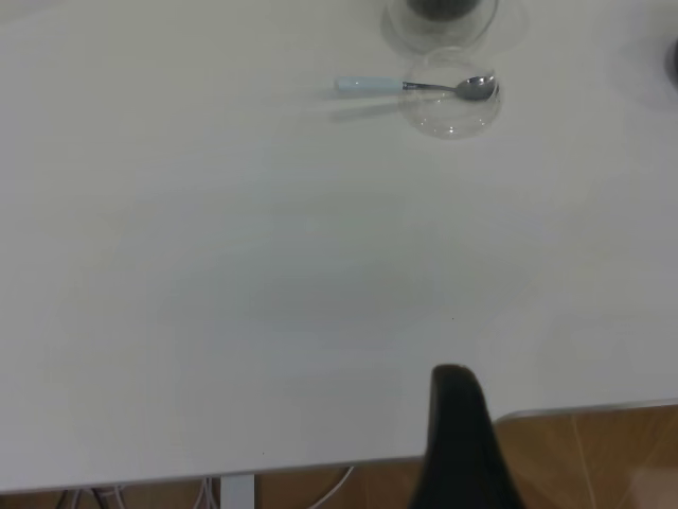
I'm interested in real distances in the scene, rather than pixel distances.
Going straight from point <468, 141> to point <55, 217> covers 0.347 m.
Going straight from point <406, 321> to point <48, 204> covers 0.307 m.
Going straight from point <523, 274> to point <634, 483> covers 0.777 m.
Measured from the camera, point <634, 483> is 1.097 m away.
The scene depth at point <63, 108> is 0.576 m.
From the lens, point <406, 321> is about 0.487 m away.
